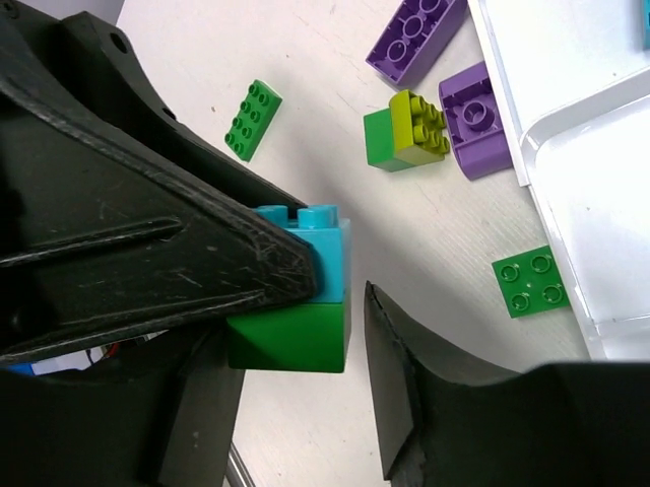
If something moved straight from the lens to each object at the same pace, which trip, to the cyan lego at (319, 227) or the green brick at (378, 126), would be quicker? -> the cyan lego
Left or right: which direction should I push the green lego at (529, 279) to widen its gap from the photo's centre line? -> right
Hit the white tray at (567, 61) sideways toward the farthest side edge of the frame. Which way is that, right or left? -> left
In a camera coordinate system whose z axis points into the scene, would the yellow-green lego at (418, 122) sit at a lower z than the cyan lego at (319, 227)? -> no
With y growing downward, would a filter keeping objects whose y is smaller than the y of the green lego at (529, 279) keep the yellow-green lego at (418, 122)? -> yes
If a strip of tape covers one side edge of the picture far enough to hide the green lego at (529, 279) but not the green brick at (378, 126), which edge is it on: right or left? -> right
